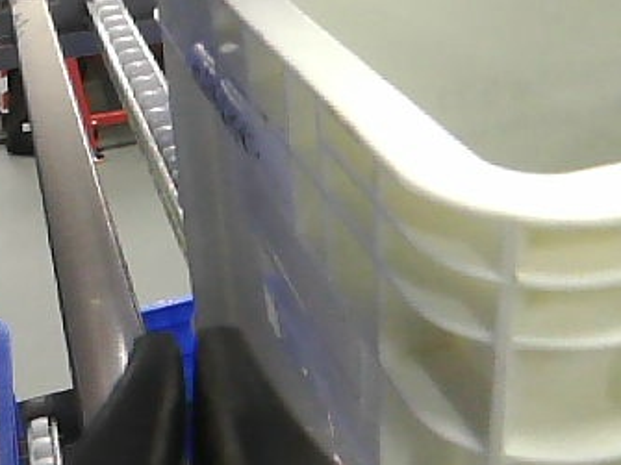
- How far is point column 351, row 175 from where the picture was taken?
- 7.6 inches
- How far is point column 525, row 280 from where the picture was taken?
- 6.6 inches
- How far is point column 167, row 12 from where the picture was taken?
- 13.8 inches
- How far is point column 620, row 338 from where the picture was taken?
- 6.9 inches
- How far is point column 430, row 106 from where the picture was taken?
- 17.6 inches
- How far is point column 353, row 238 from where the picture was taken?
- 8.7 inches
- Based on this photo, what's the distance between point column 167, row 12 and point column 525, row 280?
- 8.9 inches
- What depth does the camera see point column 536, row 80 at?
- 18.0 inches
